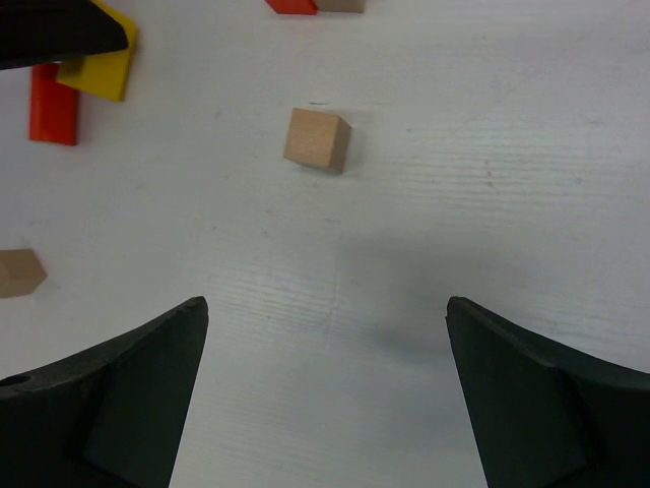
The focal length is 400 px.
Depth reading at the red block near <55, 101>?
[a] 25.7 centimeters
[b] 49.8 centimeters
[c] 186.2 centimeters
[d] 96.3 centimeters
Answer: [a] 25.7 centimeters
Is the red block near <55, 101> to your left, gripper-wise?
[a] No
[b] Yes
Answer: [b] Yes
Sideways distance, fingertips to the brown block near <319, 136>?
Answer: 0.5 centimeters left
Need depth of the brown block near <319, 136> from the camera.
[a] 18.9 centimeters
[b] 29.1 centimeters
[c] 44.9 centimeters
[d] 69.2 centimeters
Answer: [a] 18.9 centimeters
